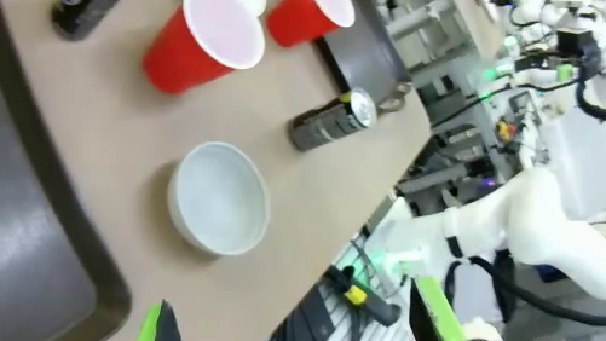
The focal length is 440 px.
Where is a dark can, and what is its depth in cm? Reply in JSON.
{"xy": [352, 113], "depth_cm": 53.4}
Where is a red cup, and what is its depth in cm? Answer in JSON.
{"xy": [317, 6], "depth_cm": 57.1}
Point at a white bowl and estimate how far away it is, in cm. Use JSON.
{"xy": [218, 194], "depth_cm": 48.6}
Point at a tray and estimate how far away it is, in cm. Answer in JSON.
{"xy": [5, 281], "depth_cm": 29.0}
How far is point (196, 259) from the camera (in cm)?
44.6
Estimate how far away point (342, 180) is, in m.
0.68
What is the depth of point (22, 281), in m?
0.30
